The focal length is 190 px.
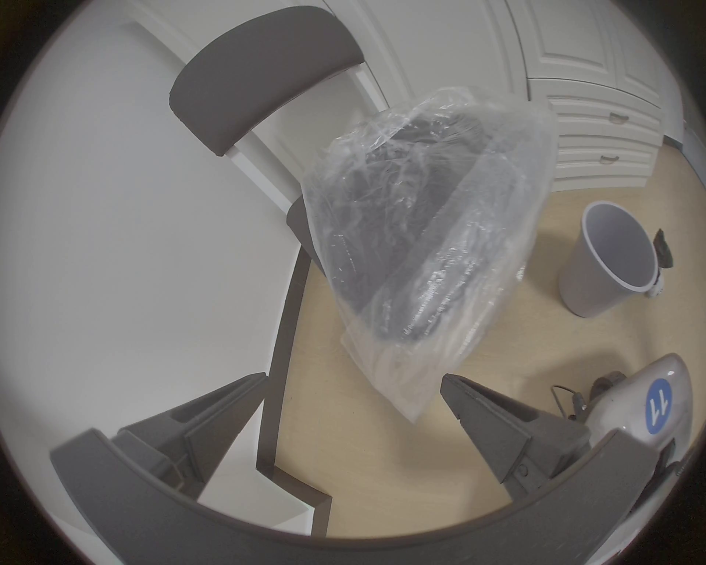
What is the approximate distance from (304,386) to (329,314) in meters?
0.298

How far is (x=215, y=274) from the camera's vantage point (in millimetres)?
541

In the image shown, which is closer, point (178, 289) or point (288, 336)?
point (178, 289)

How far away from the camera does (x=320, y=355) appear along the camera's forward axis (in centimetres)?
69.1

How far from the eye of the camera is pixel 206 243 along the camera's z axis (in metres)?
0.523

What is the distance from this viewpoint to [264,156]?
0.552 metres

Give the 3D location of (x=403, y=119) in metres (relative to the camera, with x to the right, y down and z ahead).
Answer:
(0.078, -0.253, 0.232)

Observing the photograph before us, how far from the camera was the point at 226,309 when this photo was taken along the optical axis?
0.558 meters

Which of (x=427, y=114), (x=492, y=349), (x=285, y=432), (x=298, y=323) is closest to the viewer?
(x=427, y=114)

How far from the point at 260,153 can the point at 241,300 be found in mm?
519

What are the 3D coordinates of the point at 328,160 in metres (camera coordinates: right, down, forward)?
(-0.035, -0.178, 0.247)

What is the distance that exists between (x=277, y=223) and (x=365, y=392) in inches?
30.30

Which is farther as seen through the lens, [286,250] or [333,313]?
[286,250]

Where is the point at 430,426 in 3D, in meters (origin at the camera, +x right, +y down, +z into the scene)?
(0.209, 0.384, 0.416)

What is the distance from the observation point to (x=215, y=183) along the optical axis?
547 millimetres

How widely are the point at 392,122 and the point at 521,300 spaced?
552 millimetres

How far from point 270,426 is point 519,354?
0.862m

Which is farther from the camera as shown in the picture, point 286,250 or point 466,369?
point 286,250

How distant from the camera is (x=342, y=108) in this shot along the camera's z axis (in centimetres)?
40.8

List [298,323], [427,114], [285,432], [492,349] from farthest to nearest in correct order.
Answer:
[298,323]
[285,432]
[492,349]
[427,114]

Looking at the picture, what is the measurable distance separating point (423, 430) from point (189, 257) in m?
0.840

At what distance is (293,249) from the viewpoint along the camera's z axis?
88.4 centimetres

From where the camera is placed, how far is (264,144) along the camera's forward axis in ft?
1.691
